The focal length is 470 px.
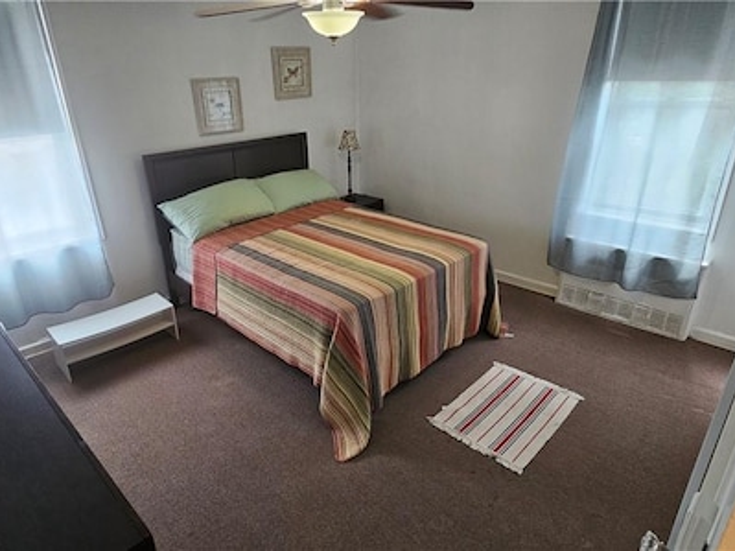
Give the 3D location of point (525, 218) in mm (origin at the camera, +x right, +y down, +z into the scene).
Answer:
(1144, -420, 3533)

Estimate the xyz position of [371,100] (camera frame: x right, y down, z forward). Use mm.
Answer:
(17, -1540, 4131)

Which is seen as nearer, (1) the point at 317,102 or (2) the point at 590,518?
(2) the point at 590,518

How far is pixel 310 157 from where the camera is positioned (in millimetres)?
4050

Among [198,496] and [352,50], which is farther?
[352,50]

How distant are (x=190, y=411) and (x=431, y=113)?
283 centimetres

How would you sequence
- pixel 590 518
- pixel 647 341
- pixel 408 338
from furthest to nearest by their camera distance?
pixel 647 341 > pixel 408 338 > pixel 590 518

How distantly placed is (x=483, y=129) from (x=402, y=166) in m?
0.84

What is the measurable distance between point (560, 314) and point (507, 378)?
36.9 inches

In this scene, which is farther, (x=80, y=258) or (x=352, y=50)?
(x=352, y=50)

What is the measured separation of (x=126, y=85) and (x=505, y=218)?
2781 mm

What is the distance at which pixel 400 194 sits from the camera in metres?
4.27

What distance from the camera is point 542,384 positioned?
2.61 metres

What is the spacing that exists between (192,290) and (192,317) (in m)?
0.32

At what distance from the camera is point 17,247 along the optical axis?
2536 mm

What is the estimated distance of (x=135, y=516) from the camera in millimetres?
861

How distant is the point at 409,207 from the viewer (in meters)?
4.25

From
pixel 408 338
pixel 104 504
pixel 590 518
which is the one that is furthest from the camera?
pixel 408 338

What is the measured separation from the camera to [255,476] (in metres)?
1.99

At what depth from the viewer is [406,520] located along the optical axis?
1.82 metres

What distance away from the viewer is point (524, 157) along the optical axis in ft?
11.1

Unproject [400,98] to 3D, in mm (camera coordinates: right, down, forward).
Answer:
(261, -1474, 3931)

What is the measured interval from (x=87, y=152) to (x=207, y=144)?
0.82 m
